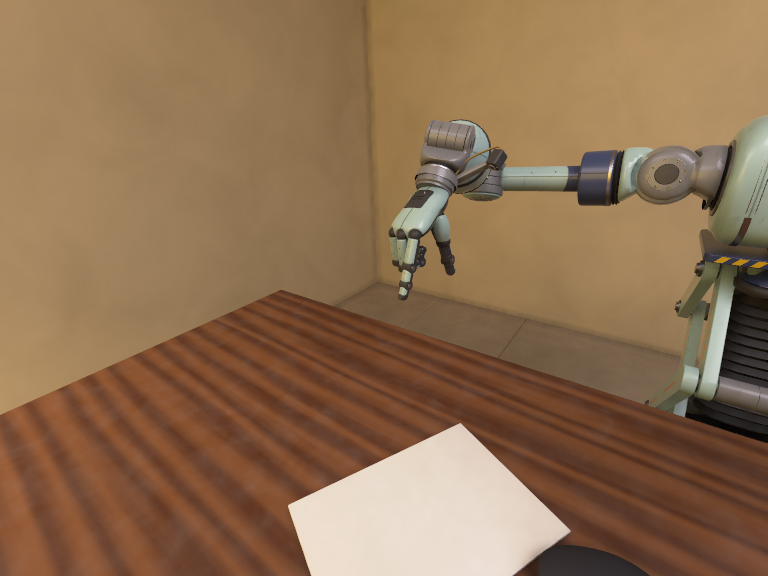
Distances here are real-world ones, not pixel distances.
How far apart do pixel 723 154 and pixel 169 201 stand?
1.805 metres

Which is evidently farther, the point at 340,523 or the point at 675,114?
the point at 675,114

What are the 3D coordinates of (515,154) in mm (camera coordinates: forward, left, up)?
(2113, -745, 756)

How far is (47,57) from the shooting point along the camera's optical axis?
121.9 centimetres

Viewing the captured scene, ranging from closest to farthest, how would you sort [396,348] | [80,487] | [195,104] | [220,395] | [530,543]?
[530,543]
[80,487]
[220,395]
[396,348]
[195,104]

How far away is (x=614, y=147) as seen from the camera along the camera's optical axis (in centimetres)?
183.7

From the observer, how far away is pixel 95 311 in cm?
147.9

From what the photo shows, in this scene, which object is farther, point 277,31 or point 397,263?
point 277,31

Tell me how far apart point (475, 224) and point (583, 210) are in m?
0.622

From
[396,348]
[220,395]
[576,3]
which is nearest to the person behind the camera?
[220,395]

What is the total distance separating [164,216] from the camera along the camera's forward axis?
161.5cm

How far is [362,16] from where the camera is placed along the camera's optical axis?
2.317 metres

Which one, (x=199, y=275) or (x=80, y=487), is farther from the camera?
(x=199, y=275)

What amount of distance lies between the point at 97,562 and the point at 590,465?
623mm

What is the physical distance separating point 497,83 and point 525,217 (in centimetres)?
75.2

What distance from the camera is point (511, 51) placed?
1.950m

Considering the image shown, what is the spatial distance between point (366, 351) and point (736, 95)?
1.908 metres

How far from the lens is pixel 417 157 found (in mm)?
2471

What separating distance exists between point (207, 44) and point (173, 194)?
663 mm

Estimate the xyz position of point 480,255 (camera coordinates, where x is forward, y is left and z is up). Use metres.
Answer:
(2.452, -0.634, 0.214)

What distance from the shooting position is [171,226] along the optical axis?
1.648m

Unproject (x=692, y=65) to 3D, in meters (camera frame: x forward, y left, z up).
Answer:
(1.583, -1.309, 0.944)

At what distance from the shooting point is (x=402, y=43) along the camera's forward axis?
226.6 cm
